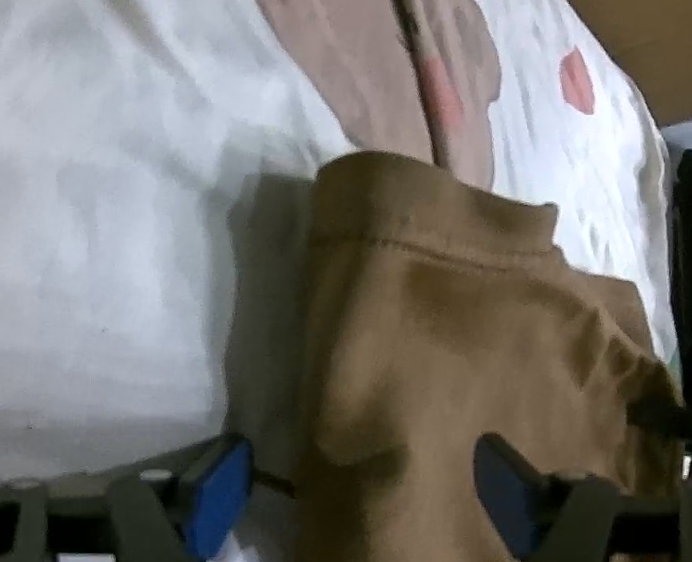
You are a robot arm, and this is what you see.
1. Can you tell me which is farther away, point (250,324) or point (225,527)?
Point (250,324)
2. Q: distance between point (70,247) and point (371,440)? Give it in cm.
9.2 cm
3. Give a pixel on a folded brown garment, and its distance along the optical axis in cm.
(447,350), 17.9 cm
